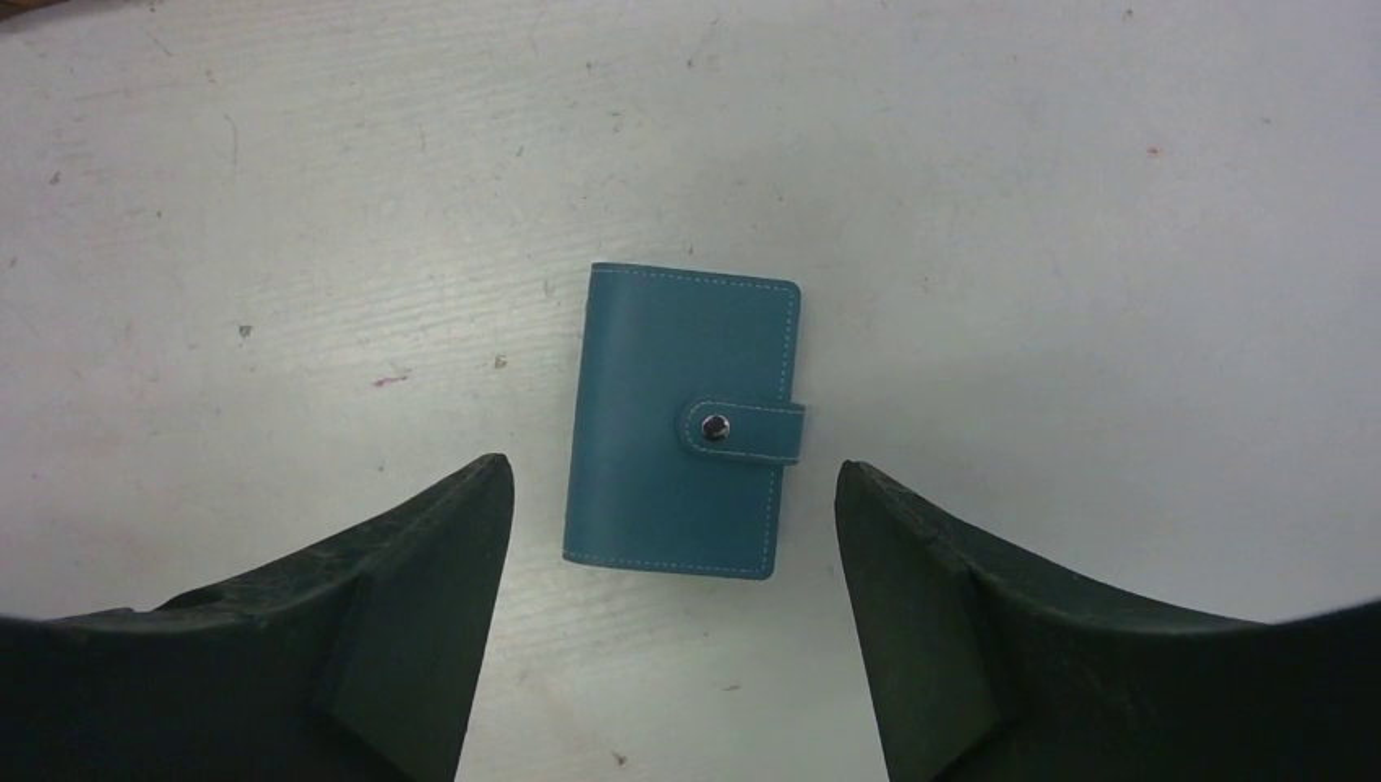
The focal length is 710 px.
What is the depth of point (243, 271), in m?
0.257
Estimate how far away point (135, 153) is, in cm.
25.4
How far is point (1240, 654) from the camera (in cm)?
4.4
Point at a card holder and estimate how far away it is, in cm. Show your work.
Location: (688, 416)
Edge pixels: (673, 570), (704, 272)
Size in pixels = √((704 - 673)² + (570 - 272)²) = 300 px
Real size ≈ 10.3 cm
Distance = focal length · real size / size in pixels = 710 · 10.3 / 300 = 24.4 cm
